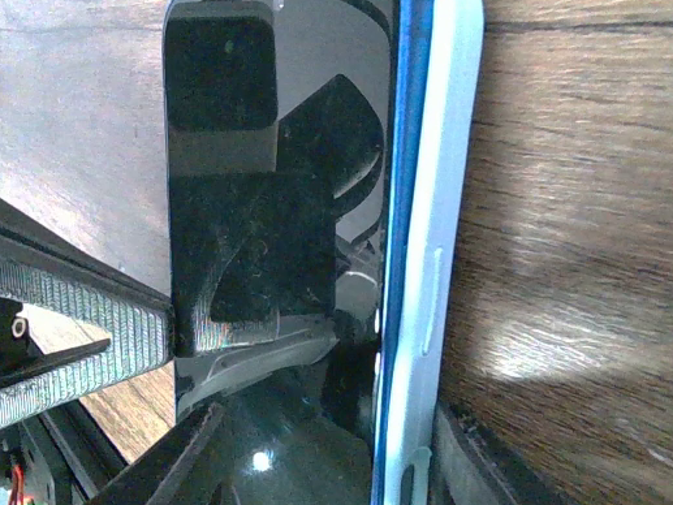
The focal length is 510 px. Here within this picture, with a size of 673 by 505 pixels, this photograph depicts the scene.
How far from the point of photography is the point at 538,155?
0.258 ft

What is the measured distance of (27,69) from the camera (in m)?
0.258

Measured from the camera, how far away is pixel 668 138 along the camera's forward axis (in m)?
0.066

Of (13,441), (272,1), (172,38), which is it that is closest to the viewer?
(272,1)

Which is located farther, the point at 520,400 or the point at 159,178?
the point at 159,178

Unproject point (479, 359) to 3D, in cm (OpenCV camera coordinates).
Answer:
(2.5, 1.9, 9.1)

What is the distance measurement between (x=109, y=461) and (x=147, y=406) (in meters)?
0.089

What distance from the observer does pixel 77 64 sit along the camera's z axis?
208mm

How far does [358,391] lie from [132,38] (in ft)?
0.481

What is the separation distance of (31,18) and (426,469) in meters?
0.272

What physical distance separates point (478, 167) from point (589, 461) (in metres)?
0.050

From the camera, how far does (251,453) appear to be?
118 mm

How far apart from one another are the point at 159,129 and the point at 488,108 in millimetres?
117

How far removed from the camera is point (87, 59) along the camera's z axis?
7.85 inches

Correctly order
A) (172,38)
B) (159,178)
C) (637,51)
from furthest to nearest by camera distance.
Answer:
(159,178) > (172,38) > (637,51)

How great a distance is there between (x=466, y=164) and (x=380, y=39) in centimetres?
2.6

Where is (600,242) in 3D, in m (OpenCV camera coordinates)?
(0.038, -0.001, 0.074)

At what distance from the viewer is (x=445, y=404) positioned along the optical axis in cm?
9.0

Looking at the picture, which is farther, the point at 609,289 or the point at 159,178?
the point at 159,178

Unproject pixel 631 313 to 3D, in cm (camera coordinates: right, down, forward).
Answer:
(4.2, 0.9, 7.2)

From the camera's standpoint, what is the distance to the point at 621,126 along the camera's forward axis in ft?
0.230

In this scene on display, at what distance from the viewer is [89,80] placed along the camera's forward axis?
7.92 inches

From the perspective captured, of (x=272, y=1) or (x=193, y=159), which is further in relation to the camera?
(x=193, y=159)
